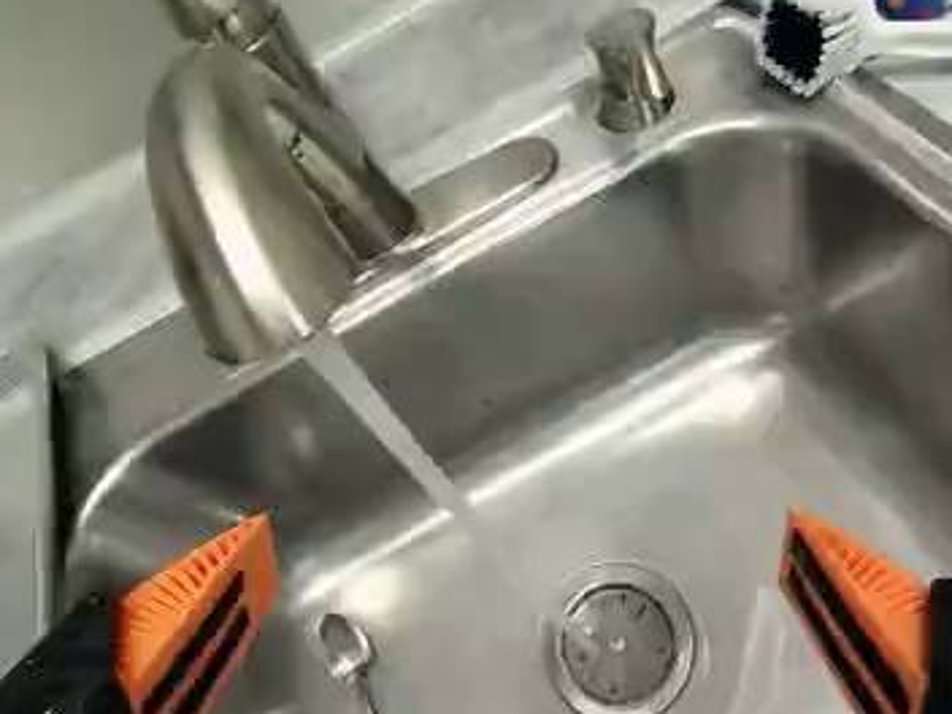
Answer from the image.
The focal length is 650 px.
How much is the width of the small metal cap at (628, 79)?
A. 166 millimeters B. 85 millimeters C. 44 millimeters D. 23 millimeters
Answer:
C.
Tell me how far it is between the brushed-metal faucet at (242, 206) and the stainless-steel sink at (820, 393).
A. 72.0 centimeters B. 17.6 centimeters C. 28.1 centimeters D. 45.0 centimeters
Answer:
D.
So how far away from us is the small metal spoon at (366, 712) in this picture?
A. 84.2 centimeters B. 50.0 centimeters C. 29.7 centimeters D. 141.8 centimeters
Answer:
B.
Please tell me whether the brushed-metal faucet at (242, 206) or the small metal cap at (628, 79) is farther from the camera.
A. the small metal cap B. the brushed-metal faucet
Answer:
A.
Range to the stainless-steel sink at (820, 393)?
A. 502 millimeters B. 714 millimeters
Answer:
A.
